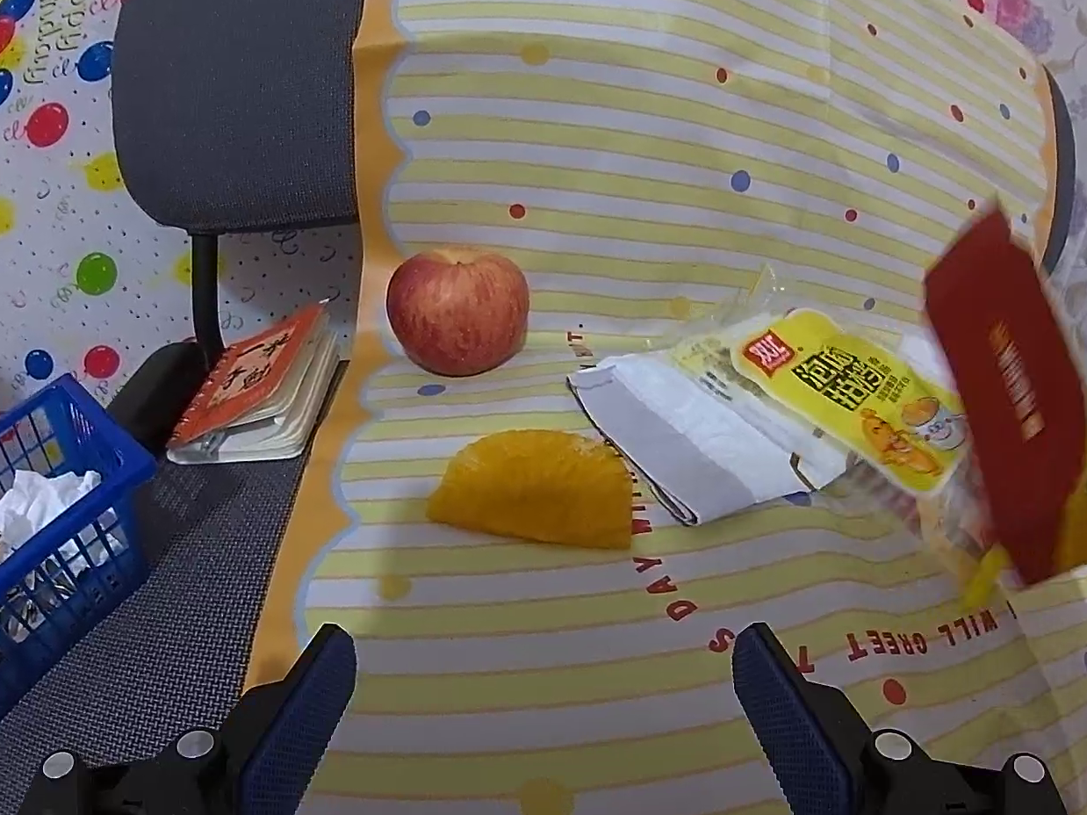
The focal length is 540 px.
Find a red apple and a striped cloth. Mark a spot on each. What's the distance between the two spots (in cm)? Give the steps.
Red apple: pixel (456, 304), depth ≈ 25.5 cm
Striped cloth: pixel (641, 94), depth ≈ 24.3 cm
Difference across the image ≈ 16.4 cm
Depth difference = 25.5 - 24.3 = 1.2 cm
Total distance = sqrt(difference across the image^2 + depth difference^2) = sqrt(16.4^2 + 1.2^2) = 16.4 cm
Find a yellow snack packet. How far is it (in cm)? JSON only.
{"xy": [855, 392], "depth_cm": 22.6}
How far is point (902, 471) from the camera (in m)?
0.19
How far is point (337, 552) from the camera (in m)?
0.20
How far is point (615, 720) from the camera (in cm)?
14.7
